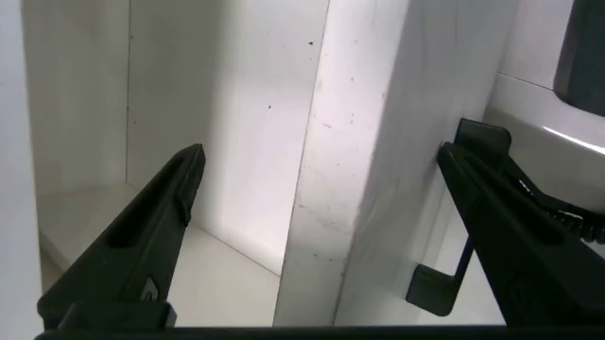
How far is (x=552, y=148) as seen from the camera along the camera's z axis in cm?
30.2

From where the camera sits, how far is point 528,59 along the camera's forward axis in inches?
11.79

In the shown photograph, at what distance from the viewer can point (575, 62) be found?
0.913ft

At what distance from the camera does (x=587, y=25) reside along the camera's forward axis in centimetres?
27.0

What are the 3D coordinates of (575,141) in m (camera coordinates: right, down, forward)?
(0.259, -0.031, 0.290)

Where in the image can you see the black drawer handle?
[442, 278]

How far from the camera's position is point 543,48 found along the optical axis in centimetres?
29.3

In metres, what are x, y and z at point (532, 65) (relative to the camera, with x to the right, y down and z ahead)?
(0.225, -0.106, 0.299)

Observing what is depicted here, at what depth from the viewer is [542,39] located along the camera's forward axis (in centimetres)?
29.1

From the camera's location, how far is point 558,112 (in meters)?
0.295

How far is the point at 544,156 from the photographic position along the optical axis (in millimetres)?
309
